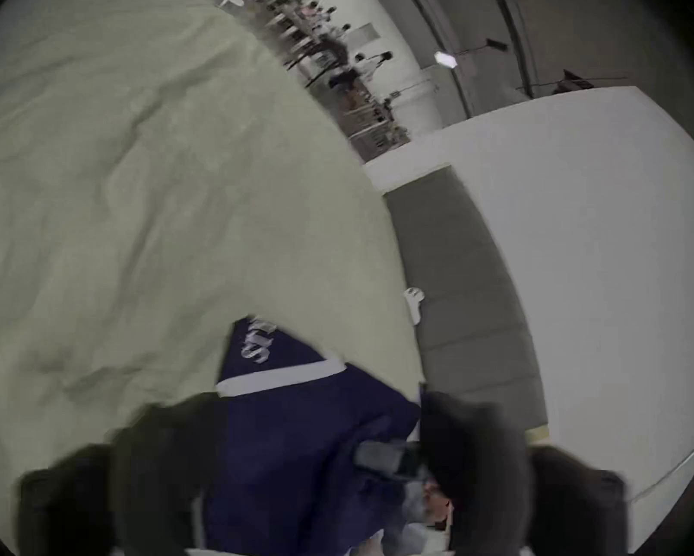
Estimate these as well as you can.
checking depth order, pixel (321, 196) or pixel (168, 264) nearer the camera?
Pixel (168, 264).
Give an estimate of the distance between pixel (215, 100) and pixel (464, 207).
Approximately 94.4cm.
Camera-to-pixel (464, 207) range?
Approximately 91.5cm.
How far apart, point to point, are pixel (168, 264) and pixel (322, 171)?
Approximately 37.1cm.
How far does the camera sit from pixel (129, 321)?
Approximately 10.2cm.
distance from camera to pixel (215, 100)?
Approximately 22.0cm.
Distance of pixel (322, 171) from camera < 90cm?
Yep.
